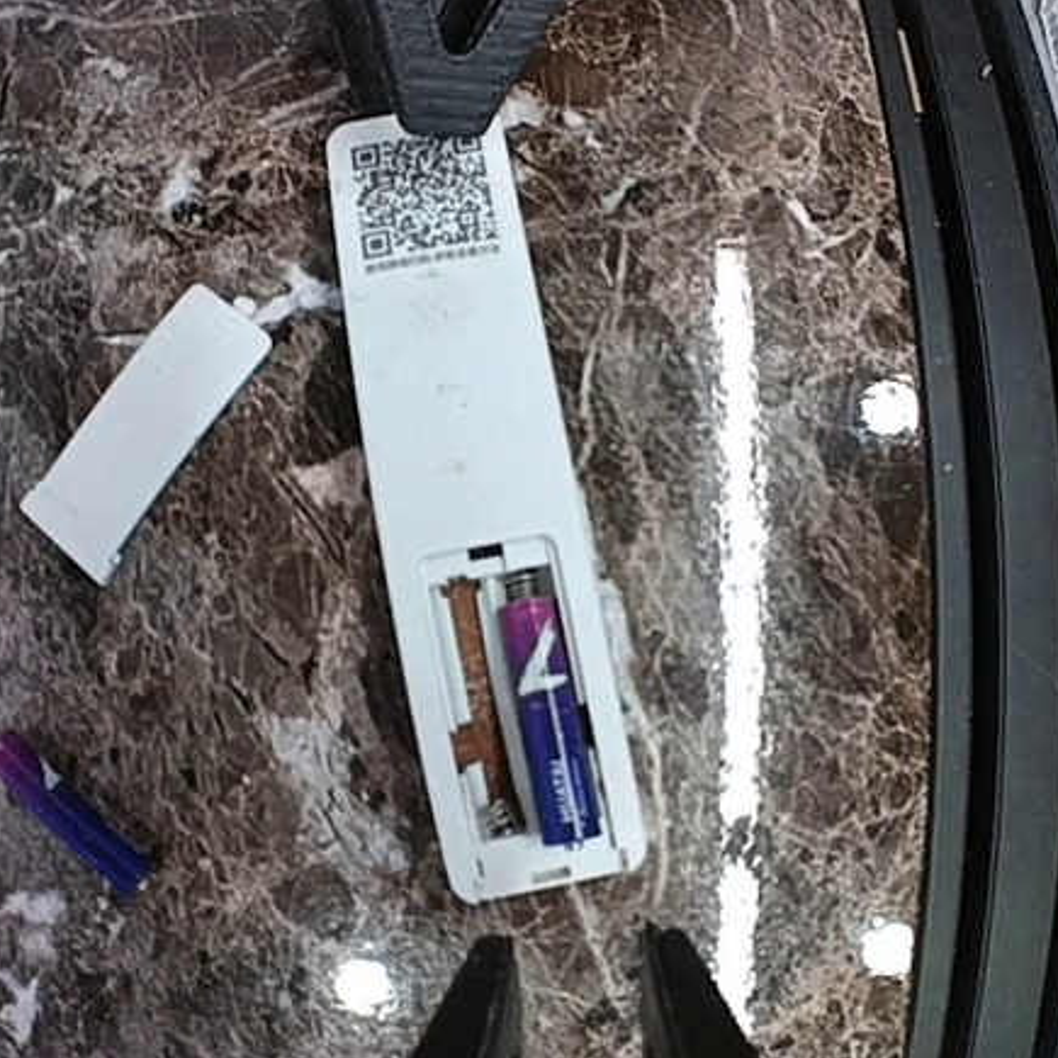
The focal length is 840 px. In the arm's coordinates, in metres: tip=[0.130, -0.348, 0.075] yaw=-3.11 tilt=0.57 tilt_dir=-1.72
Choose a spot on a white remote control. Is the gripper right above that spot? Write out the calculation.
White remote control: pixel (451, 402)
Spot straight below the gripper: (552, 873)
Error right in the image ≈ -0.017 m
Error up in the image ≈ 0.082 m
Image right, in the arm's axes = (cos(yaw), sin(yaw)) = (cos(-3.11), sin(-3.11)) = (-1.000, -0.032)
Image up, in the arm's axes = (-sin(yaw), cos(yaw)) = (0.032, -1.000)
Move = error right · image right + error up · image up = -0.017 · (-1.000, -0.032) + 0.082 · (0.032, -1.000) = (0.020, -0.081) m
Goal = tip + move = (0.130, -0.348) + (0.020, -0.081) = (0.150, -0.429) m
Length of the move = √(0.020² + (-0.081)²) = 0.083 m
Lined up (within 0.02 m)? 0.083 ≥ 0.02, so no
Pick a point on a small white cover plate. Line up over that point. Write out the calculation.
Small white cover plate: pixel (149, 431)
Spot straight below the gripper: (552, 873)
Error right in the image ≈ -0.079 m
Error up in the image ≈ 0.082 m
Image right, in the arm's axes = (cos(yaw), sin(yaw)) = (cos(-3.11), sin(-3.11)) = (-1.000, -0.032)
Image up, in the arm's axes = (-sin(yaw), cos(yaw)) = (0.032, -1.000)
Move = error right · image right + error up · image up = -0.079 · (-1.000, -0.032) + 0.082 · (0.032, -1.000) = (0.082, -0.079) m
Goal = tip + move = (0.130, -0.348) + (0.082, -0.079) = (0.212, -0.427) m
Length of the move = √(0.082² + (-0.079)²) = 0.114 m
Lined up to begin with (within 0.02 m)? 0.114 ≥ 0.02, so no
